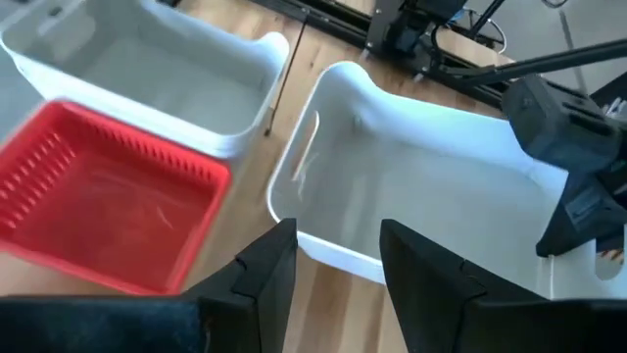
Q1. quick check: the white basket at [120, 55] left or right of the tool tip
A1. left

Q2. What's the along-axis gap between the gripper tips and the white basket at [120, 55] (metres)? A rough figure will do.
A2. 0.28

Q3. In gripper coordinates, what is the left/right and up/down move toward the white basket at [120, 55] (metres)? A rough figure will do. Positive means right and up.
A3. (-0.23, 0.07)

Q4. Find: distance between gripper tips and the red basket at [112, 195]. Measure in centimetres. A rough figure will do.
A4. 30

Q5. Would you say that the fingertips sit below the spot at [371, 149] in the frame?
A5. yes

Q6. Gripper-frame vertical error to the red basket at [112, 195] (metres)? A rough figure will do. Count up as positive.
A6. -0.07

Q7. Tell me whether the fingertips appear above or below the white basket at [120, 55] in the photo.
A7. below

